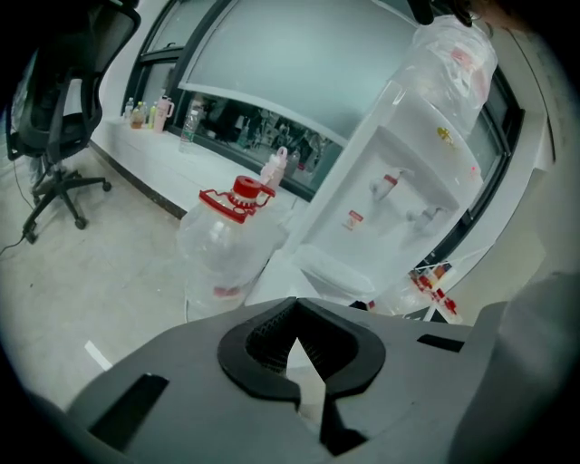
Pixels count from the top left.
From where the picture was taken, the spot at pixel (229, 243) is about 11.4 inches away.
Of the spot at pixel (233, 135) and the spot at pixel (236, 182), the more remote from the camera is the spot at pixel (233, 135).
The distance from the camera to the spot at pixel (294, 159) minus the distance to the spot at pixel (365, 203) comes out to 26.4 inches.
The z-distance from the camera to the spot at pixel (209, 253) is 10.9 inches.
